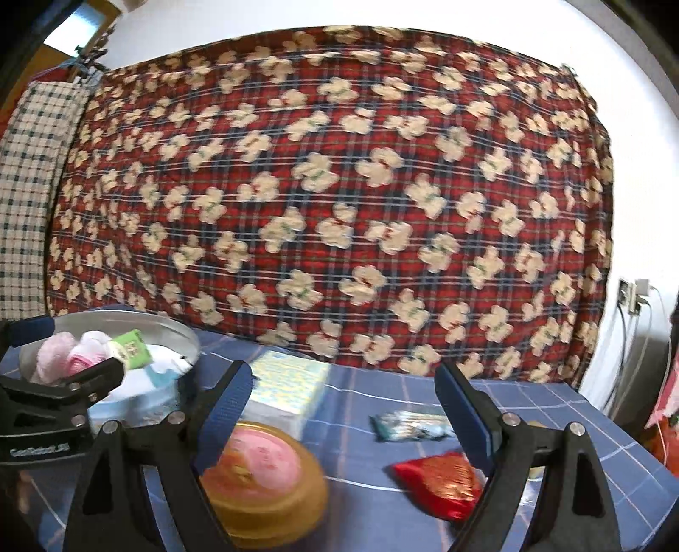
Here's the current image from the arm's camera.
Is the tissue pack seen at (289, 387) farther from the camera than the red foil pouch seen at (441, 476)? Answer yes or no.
Yes.
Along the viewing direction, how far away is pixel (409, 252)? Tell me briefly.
Maybe 17 inches.
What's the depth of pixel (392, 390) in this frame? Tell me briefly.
About 16 inches.
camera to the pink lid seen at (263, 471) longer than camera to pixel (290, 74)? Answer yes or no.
No.
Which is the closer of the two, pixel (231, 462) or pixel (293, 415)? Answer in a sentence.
Pixel (231, 462) is in front.
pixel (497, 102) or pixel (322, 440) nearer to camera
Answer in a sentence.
Pixel (322, 440) is closer.
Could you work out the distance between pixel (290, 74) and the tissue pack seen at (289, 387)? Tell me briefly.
~23 inches
